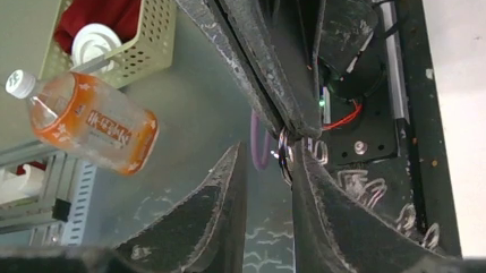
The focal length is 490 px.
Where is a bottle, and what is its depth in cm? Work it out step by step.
Location: (87, 118)
Endpoints: (6, 81), (152, 146)
Apparent size = √((152 - 6)² + (146 - 81)²) = 160 px
Actual size ≈ 19.5 cm
Depth = focal length × actual size / apparent size = 490 × 19.5 / 160 = 59.7 cm
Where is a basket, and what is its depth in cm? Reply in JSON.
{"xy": [141, 58], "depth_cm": 71.7}
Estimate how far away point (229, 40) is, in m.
0.144
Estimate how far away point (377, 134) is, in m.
0.508
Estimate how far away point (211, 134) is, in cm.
63.8
